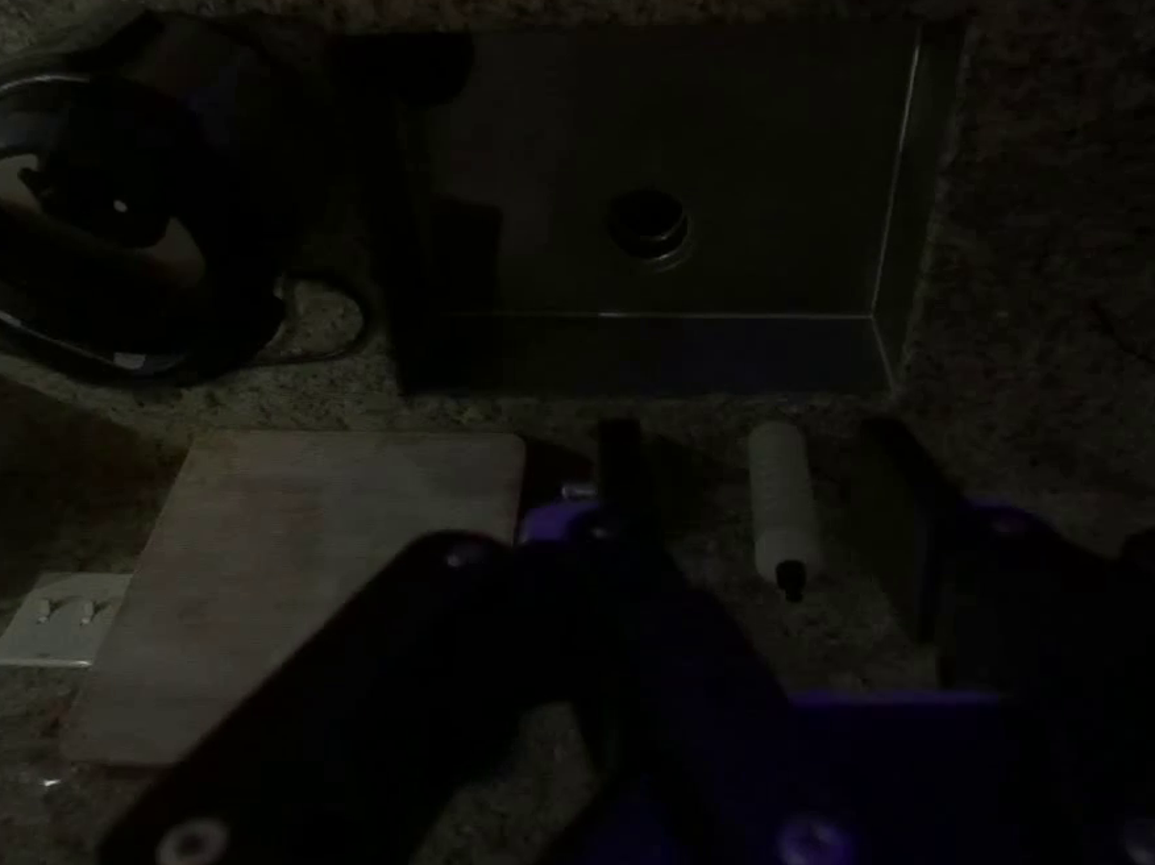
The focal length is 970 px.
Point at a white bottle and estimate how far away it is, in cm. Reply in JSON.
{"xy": [781, 499], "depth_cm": 94.4}
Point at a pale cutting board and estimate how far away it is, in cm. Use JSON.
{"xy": [300, 537], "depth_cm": 99.5}
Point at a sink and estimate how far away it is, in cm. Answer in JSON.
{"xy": [656, 353], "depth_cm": 108.6}
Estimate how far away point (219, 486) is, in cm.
105.2
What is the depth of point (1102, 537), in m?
1.003
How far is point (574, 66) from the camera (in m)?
0.939
